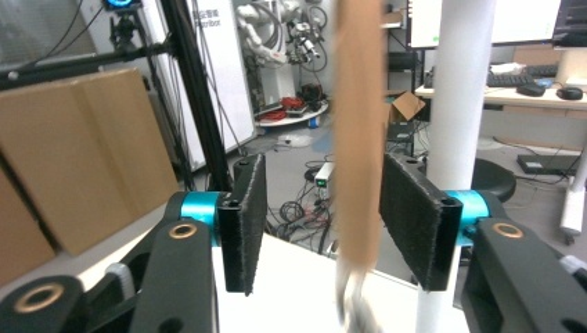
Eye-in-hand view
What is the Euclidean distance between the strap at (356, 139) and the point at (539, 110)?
1.90 metres.

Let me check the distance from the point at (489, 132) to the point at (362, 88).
1.94 metres.

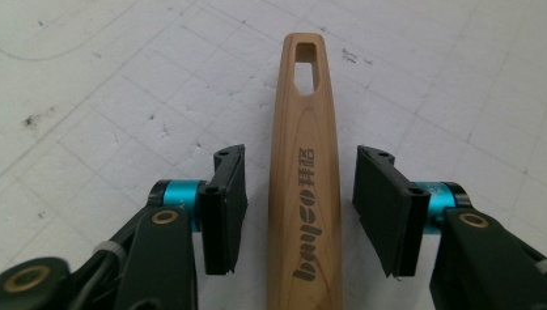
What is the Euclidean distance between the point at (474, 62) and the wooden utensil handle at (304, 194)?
0.12 metres.

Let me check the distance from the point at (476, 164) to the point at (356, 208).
0.06 metres.

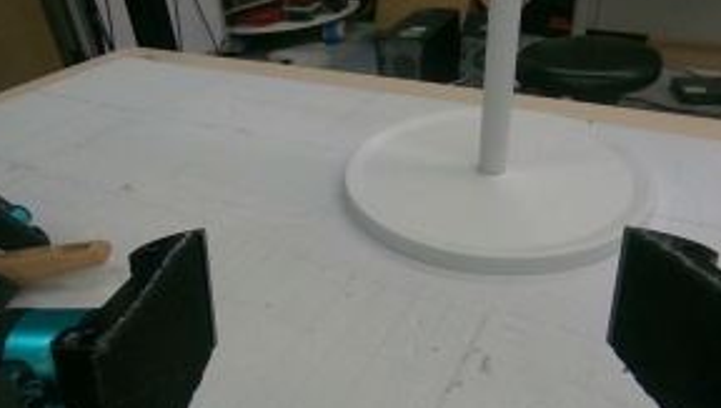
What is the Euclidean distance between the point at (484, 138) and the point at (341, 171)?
0.11 metres.

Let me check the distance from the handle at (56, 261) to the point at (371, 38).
3.03 metres.

